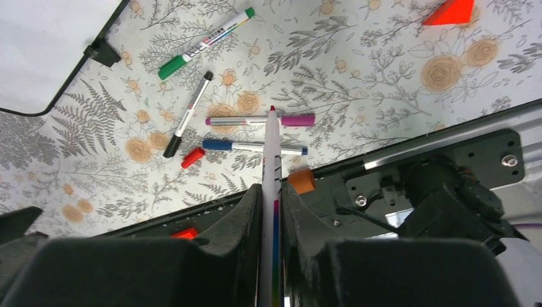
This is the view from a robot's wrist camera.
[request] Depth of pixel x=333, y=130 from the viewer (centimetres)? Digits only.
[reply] 35
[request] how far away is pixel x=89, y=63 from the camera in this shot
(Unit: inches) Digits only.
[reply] 14
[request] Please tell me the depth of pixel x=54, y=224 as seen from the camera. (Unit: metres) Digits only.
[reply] 0.51
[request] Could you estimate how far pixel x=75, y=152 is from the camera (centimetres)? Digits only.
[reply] 43
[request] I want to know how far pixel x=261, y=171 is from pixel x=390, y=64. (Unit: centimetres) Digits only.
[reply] 21
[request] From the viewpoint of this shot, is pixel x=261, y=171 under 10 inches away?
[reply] No.
